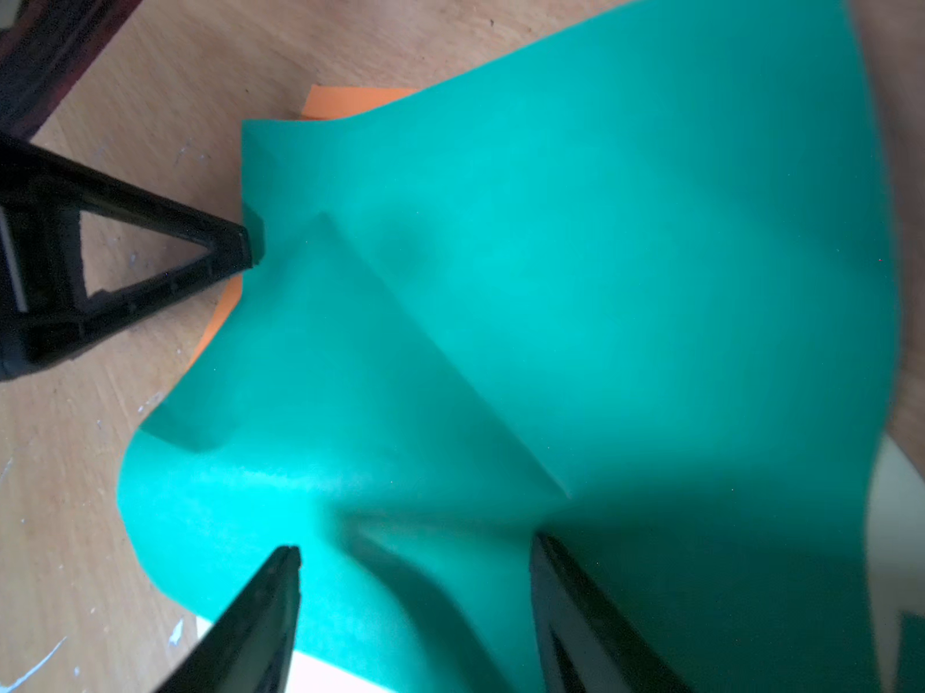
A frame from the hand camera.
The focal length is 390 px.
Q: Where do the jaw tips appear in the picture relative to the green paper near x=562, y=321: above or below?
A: below
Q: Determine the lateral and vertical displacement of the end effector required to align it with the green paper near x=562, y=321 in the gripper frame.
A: 0.041 m right, then 0.046 m up
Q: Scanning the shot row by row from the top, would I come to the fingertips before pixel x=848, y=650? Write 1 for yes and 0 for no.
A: 1
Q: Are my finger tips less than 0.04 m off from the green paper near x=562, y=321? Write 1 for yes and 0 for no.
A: 0
